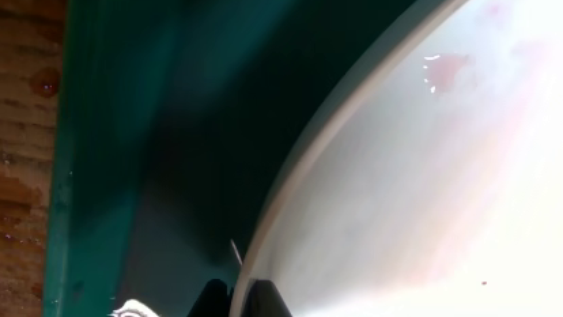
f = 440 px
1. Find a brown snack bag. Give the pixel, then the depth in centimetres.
I can't see the brown snack bag here.
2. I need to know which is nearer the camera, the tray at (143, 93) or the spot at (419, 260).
The tray at (143, 93)
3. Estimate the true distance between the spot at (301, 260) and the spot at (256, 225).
1.4 centimetres
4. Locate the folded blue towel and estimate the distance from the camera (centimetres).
This photo doesn't show any folded blue towel.
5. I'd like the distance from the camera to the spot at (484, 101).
8.6 centimetres
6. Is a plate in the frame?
Yes
